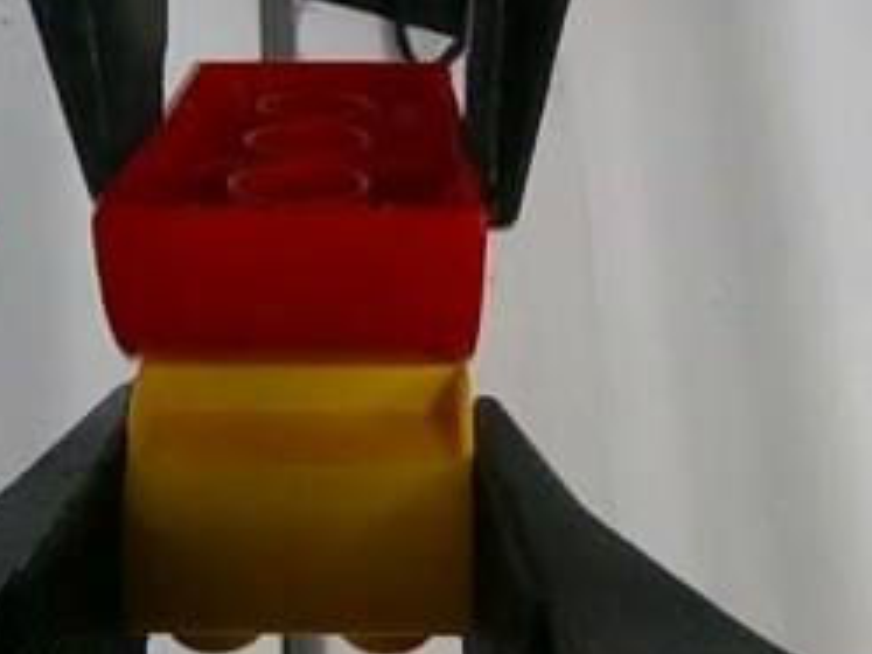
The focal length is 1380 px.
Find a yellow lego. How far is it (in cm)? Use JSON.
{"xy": [292, 491], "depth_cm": 11.8}
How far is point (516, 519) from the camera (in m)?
0.106
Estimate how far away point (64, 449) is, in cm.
12.5
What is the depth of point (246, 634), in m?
0.121
